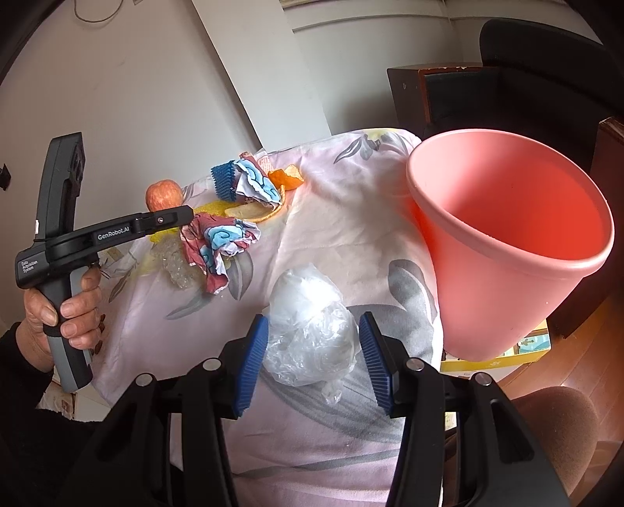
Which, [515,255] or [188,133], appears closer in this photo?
[515,255]

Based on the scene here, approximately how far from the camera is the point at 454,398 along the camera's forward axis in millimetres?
61

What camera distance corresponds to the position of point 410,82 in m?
0.568

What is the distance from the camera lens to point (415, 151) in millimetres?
204

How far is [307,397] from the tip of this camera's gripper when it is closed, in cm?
4.9

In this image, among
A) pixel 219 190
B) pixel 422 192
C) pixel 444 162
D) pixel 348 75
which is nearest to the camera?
pixel 422 192

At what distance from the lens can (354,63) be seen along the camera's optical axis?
2.810ft

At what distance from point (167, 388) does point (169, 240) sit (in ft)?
0.777

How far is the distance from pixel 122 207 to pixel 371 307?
1.283 meters

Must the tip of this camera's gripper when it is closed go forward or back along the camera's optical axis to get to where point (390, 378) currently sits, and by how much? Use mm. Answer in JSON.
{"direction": "back", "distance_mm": 59}

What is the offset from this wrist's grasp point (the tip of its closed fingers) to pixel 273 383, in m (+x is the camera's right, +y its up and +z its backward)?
(-0.026, -0.047, -0.012)

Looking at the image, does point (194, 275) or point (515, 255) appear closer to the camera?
point (515, 255)

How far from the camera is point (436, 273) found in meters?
0.184

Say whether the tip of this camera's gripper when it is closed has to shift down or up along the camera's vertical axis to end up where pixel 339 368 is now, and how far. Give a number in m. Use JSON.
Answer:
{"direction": "down", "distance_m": 0.023}

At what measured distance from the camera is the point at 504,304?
0.138 meters

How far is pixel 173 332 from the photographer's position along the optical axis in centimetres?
20.5

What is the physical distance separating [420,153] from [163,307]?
0.326m

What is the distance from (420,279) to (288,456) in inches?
5.51

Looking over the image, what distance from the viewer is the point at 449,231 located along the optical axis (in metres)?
0.136

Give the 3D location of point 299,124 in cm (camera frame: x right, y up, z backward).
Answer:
(-4.9, 50.6, -82.1)

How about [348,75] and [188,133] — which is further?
[348,75]

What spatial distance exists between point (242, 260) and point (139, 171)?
1.015 m

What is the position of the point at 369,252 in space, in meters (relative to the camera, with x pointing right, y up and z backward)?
(0.046, 0.004, -0.192)

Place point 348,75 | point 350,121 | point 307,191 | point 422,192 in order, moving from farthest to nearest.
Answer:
point 350,121, point 348,75, point 307,191, point 422,192

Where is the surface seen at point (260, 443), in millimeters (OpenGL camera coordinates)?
(-32, -114, -112)

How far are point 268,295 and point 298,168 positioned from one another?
0.214 m

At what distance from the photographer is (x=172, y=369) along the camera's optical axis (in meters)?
0.174
